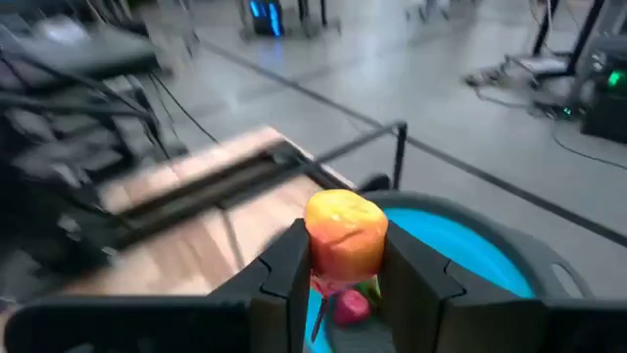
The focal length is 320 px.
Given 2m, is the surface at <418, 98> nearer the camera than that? No
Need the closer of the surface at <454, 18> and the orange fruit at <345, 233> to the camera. orange fruit at <345, 233>
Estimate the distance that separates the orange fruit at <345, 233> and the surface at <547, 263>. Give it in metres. 0.23
